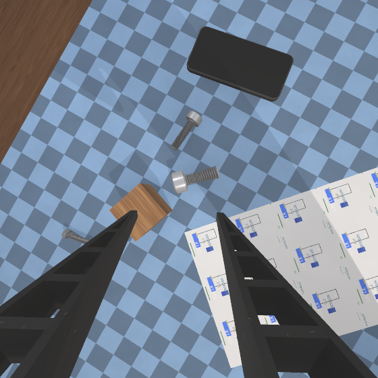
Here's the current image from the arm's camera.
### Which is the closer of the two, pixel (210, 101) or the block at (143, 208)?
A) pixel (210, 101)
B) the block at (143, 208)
B) the block at (143, 208)

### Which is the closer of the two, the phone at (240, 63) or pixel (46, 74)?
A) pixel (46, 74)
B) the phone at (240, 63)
B) the phone at (240, 63)

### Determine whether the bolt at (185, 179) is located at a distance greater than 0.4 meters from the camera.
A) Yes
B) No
B) No

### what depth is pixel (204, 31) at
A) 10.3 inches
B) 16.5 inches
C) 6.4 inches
A) 10.3 inches

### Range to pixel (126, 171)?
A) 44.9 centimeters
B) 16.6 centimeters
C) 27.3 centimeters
C) 27.3 centimeters

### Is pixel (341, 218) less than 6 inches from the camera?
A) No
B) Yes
A) No

